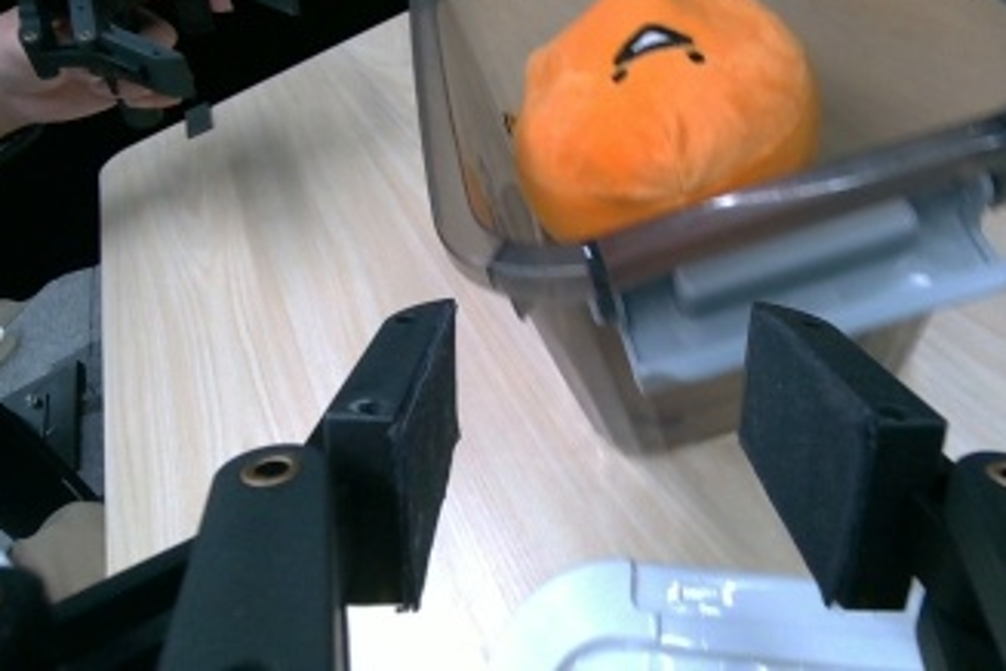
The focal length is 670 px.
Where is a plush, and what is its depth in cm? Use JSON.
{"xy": [669, 103], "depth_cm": 22.0}
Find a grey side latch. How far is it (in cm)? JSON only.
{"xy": [807, 293], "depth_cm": 15.8}
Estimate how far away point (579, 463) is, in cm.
26.1
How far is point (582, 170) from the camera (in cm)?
23.5
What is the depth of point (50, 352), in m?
1.51
